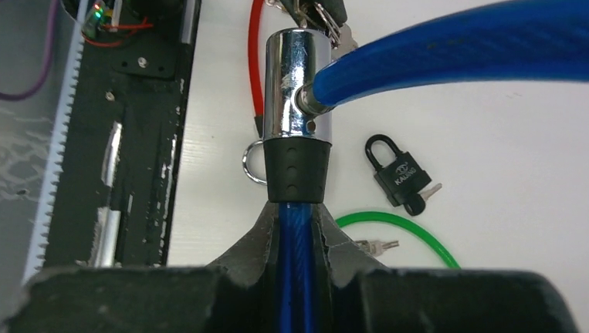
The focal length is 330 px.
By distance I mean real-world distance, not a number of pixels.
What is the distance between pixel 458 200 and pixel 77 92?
0.48 metres

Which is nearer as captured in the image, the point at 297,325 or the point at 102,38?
the point at 297,325

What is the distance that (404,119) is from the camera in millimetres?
442

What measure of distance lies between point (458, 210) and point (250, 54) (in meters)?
0.33

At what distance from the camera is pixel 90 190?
360 mm

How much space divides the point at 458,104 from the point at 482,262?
0.21 m

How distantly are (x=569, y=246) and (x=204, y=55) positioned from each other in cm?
55.4

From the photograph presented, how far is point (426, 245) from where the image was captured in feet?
1.36

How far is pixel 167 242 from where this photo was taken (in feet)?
1.20

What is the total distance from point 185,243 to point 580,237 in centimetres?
53.2

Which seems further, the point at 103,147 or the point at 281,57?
the point at 103,147

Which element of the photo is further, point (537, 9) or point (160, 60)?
point (160, 60)

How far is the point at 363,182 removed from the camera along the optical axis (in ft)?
1.36

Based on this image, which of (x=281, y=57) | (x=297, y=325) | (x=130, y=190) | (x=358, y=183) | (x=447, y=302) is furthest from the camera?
(x=358, y=183)

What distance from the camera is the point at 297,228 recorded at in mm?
108

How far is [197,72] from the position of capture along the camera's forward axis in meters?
0.41

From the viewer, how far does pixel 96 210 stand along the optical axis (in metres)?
0.36

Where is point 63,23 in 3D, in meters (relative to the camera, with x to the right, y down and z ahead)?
(-0.265, -0.165, 0.388)

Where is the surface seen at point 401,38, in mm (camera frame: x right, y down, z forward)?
(20, -24, 62)

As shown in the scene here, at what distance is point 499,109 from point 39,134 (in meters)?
0.58

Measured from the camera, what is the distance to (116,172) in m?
0.37

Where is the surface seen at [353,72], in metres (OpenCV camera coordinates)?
(0.014, -0.022, 0.077)

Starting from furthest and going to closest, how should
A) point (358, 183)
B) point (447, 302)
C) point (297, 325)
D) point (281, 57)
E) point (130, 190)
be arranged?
point (358, 183)
point (130, 190)
point (281, 57)
point (297, 325)
point (447, 302)
